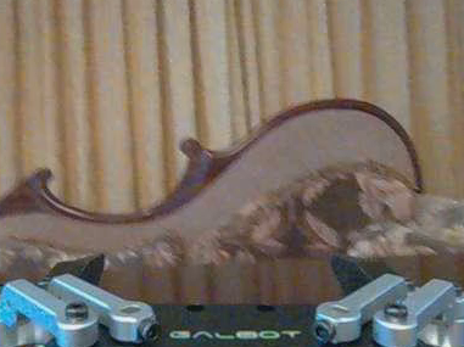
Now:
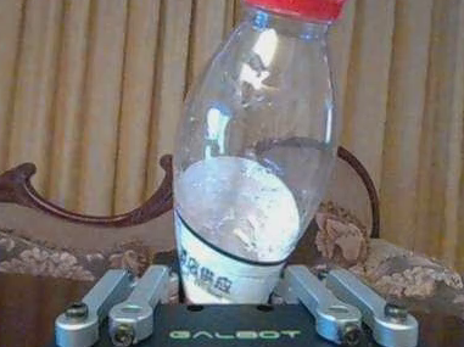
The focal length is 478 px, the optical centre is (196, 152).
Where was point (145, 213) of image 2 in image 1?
[172, 204]
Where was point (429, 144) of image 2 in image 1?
[458, 91]
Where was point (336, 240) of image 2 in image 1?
[383, 200]
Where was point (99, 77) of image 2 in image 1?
[103, 72]
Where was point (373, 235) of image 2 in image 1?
[419, 190]
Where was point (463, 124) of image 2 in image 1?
out of view
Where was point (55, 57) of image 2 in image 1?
[55, 59]
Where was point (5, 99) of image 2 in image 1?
[10, 109]
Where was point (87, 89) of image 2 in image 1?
[92, 86]
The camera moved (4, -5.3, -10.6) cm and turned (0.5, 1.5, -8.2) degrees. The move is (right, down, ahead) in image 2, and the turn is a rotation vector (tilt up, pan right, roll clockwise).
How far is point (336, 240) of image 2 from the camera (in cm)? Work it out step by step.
Match in image 1: (383, 200)
Lens distortion: small
With the camera's turn undone = (383, 200) rotated by (-0.5, -1.5, 8.2) degrees = (360, 229)
Shift in x = 360 − 336 = 24 px
Pixels from centre = 360 − 196 = 164 px
Depth = (focal length × move right − pixels from centre × move ahead) / shift = (478 × 4 − 164 × (-10.6)) / 24 = (1912 − (-1738.4)) / 24 = 3650.4 / 24 = 152.1 cm
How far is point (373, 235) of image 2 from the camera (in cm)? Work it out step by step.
Match in image 1: (419, 190)
Lens distortion: small
With the camera's turn undone = (419, 190) rotated by (-0.5, -1.5, 8.2) degrees = (396, 224)
Shift in x = 396 − 373 = 23 px
Pixels from centre = 396 − 196 = 200 px
Depth = (focal length × move right − pixels from centre × move ahead) / shift = (478 × 4 − 200 × (-10.6)) / 23 = (1912 − (-2120)) / 23 = 4032 / 23 = 175.3 cm
